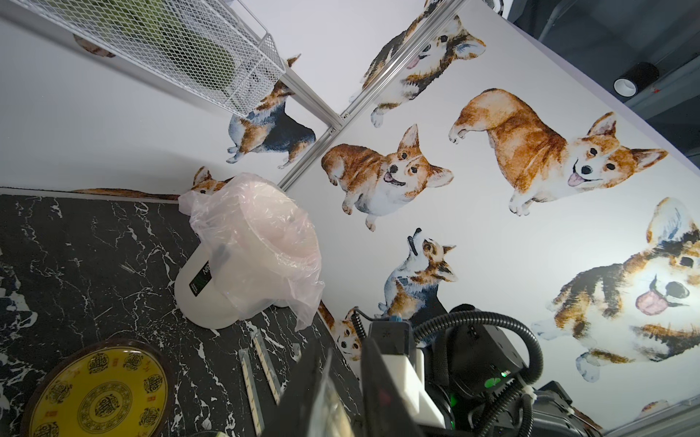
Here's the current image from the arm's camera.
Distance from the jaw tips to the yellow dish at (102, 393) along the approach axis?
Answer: Around 12.6 centimetres.
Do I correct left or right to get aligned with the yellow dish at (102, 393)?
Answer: Left.
